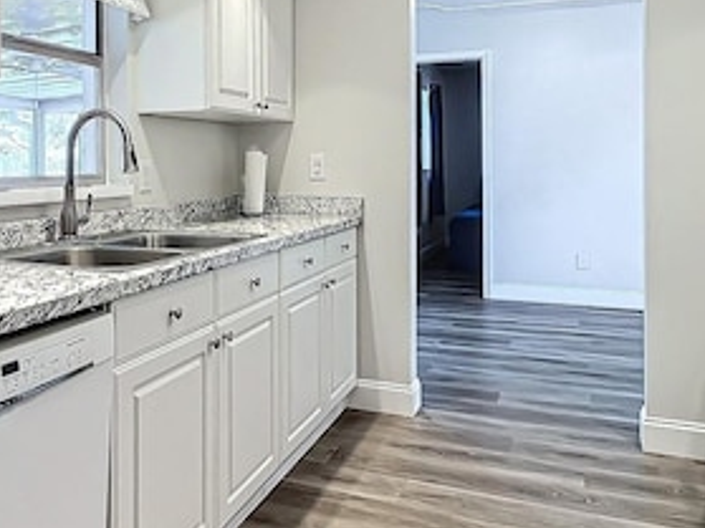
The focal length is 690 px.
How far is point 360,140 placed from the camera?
3333 mm

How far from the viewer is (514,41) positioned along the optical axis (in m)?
5.69

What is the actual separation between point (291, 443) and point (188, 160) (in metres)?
1.29

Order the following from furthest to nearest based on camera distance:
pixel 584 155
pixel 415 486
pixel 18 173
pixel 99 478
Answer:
1. pixel 584 155
2. pixel 415 486
3. pixel 18 173
4. pixel 99 478

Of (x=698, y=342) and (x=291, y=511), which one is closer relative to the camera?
(x=291, y=511)

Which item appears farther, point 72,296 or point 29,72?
point 29,72

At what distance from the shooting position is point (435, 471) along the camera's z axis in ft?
9.30

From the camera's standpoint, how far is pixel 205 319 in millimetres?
1882

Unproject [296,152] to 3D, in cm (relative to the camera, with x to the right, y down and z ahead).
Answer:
(-30, -58, 341)

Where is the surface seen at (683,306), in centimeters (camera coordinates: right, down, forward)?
(132, 14, 307)

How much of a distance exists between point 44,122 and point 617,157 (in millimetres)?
4587

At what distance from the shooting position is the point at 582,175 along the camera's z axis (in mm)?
5703

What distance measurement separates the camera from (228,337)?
202 centimetres

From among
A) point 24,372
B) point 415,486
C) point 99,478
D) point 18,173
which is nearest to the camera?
point 24,372

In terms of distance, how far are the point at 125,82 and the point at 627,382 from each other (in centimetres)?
301

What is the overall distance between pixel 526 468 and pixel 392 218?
119 cm

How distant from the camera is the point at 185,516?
6.08 ft

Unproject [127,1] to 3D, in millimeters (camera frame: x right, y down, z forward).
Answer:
(-840, -979, 2354)

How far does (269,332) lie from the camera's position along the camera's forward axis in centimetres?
231

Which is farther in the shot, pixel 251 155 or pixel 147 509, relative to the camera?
pixel 251 155

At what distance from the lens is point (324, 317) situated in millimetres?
2877

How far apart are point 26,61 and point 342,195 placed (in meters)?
1.65

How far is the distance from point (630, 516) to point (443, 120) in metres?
5.46
